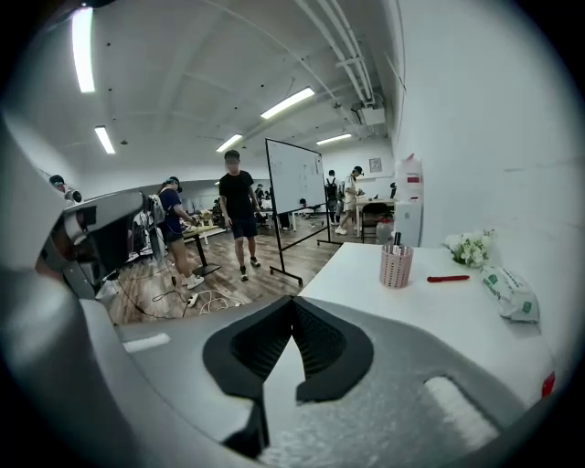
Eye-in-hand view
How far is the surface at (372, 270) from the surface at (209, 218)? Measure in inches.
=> 93.7 in
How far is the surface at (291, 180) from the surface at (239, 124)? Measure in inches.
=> 136.1 in
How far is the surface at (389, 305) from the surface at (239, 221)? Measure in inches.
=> 74.4 in
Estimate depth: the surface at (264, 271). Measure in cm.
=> 201.8 cm
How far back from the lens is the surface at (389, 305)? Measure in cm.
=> 24.3 cm
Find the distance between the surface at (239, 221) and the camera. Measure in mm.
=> 1850 mm
